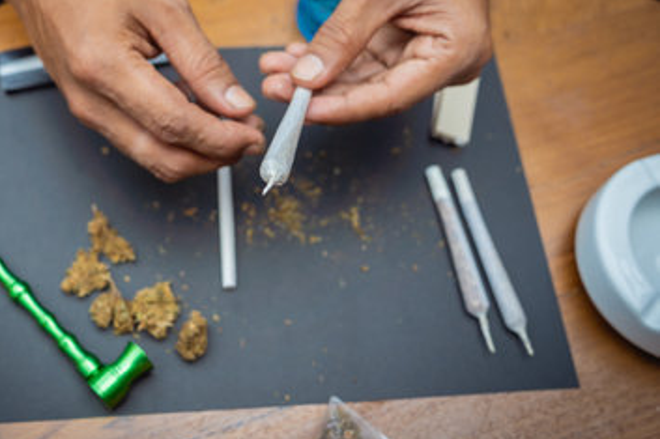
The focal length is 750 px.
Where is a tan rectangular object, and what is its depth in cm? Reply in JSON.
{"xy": [455, 113], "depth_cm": 41.1}
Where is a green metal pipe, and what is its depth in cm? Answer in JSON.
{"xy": [66, 340], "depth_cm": 35.8}
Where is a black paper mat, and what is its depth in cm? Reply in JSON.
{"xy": [285, 273], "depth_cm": 38.4}
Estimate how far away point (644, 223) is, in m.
0.36
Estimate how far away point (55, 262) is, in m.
0.39
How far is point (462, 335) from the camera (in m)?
0.37
